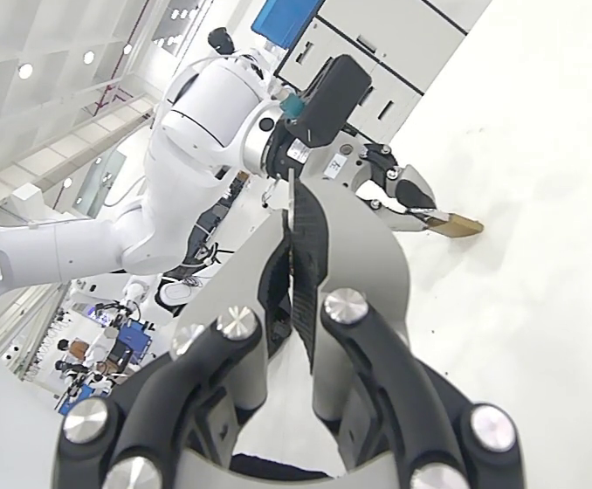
So how far is the spot at (62,167) from the spot at (522,262)? (Unit: millimeters) No need to be exact. Don't use digits. Answer: Six thousand four hundred millimetres
For my depth test, please say which of the spot at (537,392) and the spot at (33,28) is the farther object. Answer: The spot at (33,28)
Please compute the straight-line distance between the spot at (537,392) and the spot at (33,28). (Unit: millimeters) No need to be exact. Don't use digits. Answer: Five thousand six hundred eighty-seven millimetres
The spot at (522,262) is how far from the camera? (Unit: millimeters) No need to be exact. Don't use digits. Answer: Three hundred fourteen millimetres
the depth at the spot at (437,299)? (Unit: millimeters) No need to be exact. Don't use digits. Answer: Three hundred eighty-six millimetres
Is the spot at (78,61) farther from the camera than the spot at (404,174)? Answer: Yes
Give me the depth of the spot at (62,167). (Unit: millimeters) No need to be exact. Don't use digits. Answer: Five thousand six hundred five millimetres
Not the pixel distance, the real one: how far is the spot at (437,299) from the spot at (404,174)? (Unit: millimeters) No need to be exact. Don't use digits. Answer: One hundred sixteen millimetres
